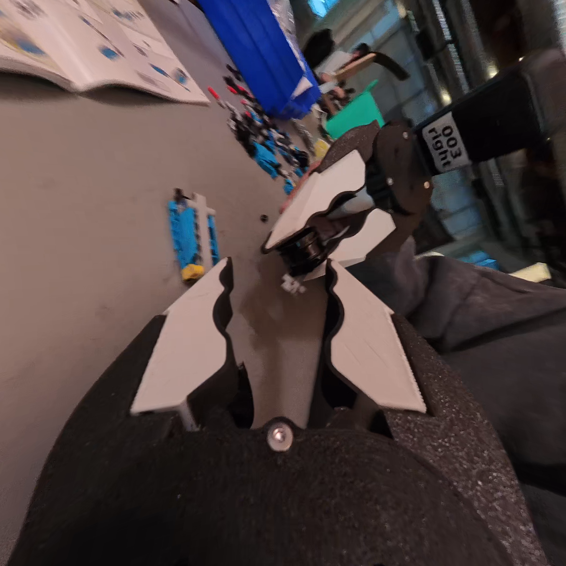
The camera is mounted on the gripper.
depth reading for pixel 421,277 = 0.39 meters
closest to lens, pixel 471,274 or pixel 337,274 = Pixel 337,274
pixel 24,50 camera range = 0.13 meters
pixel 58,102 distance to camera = 0.14 meters
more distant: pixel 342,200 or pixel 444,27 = Pixel 444,27
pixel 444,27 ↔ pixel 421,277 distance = 6.37 meters
